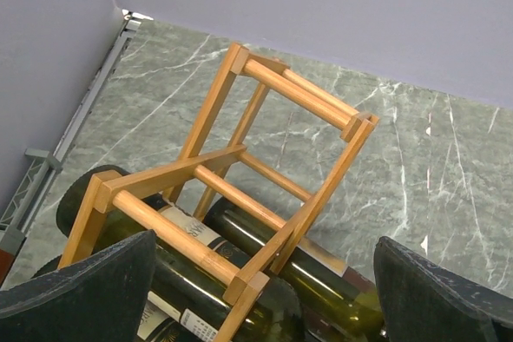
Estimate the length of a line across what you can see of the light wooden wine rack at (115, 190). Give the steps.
Real span ≈ 14.4 cm
Opposite edges: (139, 171), (281, 268)
Apparent span = sqrt((281 - 139)^2 + (268 - 171)^2) = 172 px
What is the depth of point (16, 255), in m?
0.45
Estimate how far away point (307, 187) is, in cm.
53.2
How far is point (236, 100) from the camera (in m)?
0.58
